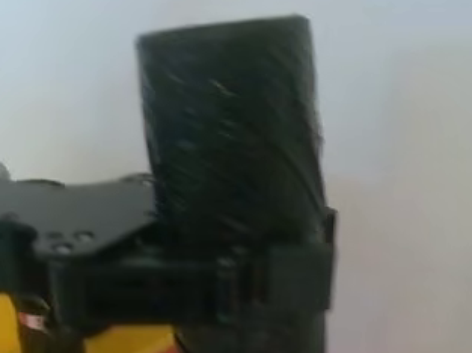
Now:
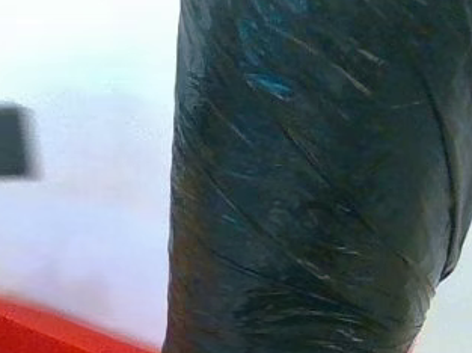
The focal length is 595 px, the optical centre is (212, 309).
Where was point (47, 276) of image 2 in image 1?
hidden
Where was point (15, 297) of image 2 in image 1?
hidden
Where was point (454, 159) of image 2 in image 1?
on the gripper
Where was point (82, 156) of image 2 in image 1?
hidden
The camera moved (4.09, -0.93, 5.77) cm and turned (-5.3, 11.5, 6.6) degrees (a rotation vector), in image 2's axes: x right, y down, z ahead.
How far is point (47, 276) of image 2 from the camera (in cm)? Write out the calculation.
Same point in image 1: hidden, so can't triangulate
Depth ≈ 32.4 cm
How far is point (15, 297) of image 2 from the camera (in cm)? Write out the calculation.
Same point in image 1: hidden, so can't triangulate
Depth ≈ 34.4 cm
